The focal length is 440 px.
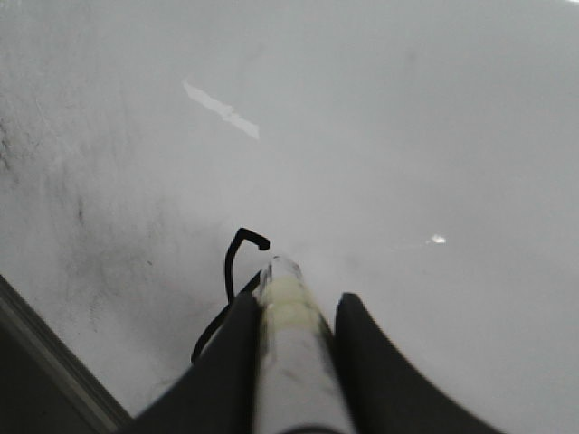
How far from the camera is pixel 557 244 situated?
147 mm

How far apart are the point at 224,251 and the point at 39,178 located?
11.9 cm

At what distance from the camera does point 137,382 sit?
0.712ft

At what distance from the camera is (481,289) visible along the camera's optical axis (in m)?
0.16

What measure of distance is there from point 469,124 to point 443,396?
0.11 meters

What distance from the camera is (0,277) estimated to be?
251 millimetres

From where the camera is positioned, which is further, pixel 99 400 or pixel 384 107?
pixel 99 400

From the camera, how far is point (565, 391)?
148 mm

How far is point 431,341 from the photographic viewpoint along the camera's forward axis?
164mm

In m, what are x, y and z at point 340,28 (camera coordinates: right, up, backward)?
(0.019, 0.070, -0.174)

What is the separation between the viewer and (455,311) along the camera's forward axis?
0.16 meters

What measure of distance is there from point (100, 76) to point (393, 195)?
156 millimetres

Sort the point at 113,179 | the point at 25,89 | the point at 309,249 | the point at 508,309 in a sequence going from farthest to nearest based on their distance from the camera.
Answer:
the point at 25,89
the point at 113,179
the point at 309,249
the point at 508,309

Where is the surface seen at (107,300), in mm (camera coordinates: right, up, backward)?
(-93, -46, -223)

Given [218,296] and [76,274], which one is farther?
[76,274]

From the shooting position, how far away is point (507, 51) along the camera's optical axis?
152mm

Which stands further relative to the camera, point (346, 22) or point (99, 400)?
point (99, 400)

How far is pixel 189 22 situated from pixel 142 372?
0.17 meters

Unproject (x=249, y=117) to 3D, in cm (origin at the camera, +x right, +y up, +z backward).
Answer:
(-1.9, 3.9, -19.1)

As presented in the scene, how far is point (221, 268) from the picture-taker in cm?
19.8

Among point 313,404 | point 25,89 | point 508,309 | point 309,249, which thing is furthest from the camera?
point 25,89

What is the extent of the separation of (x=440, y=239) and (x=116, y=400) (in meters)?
0.17

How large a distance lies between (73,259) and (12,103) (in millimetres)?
95
